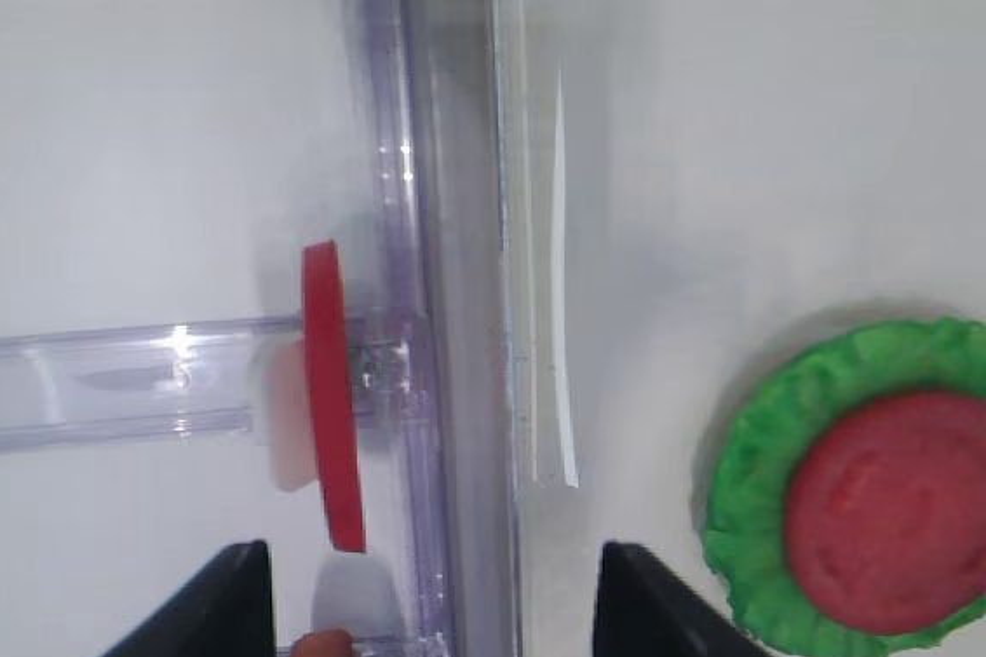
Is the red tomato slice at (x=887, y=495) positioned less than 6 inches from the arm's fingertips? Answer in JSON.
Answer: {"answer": false}
